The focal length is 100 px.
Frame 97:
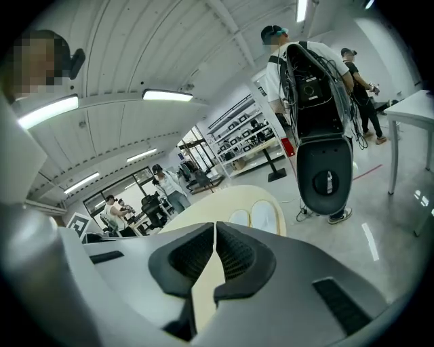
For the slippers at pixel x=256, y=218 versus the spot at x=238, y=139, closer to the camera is the slippers at pixel x=256, y=218.
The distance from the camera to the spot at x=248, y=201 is 0.5 m.
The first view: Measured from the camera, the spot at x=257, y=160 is 3.3 m away.
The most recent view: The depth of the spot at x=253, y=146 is 3.1 m.
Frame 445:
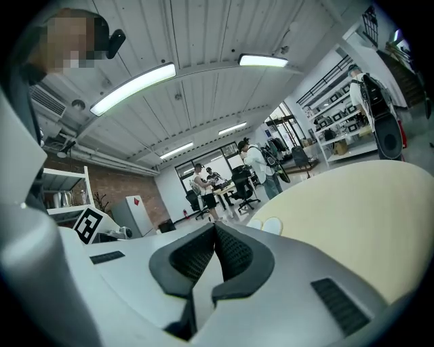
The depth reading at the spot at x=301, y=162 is 1.9 m.
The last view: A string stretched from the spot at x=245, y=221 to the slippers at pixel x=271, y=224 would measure 1.9 m.
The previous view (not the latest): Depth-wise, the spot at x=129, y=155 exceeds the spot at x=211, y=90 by 0.5 m.
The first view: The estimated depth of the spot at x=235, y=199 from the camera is 0.6 m.
